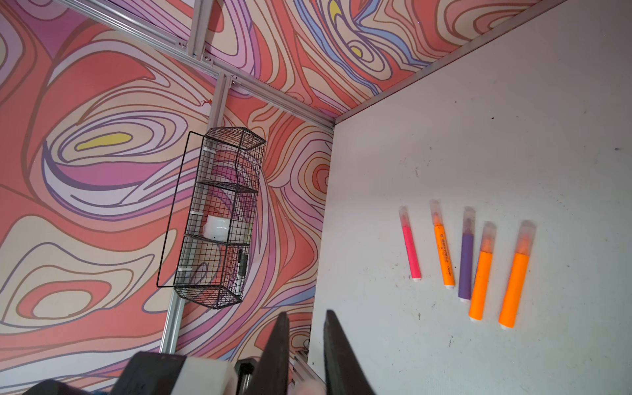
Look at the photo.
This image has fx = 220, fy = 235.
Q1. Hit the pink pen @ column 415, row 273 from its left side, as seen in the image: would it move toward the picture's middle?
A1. no

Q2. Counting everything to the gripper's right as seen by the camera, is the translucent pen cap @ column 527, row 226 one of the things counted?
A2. yes

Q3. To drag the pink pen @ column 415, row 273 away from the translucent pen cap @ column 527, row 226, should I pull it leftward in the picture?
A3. yes

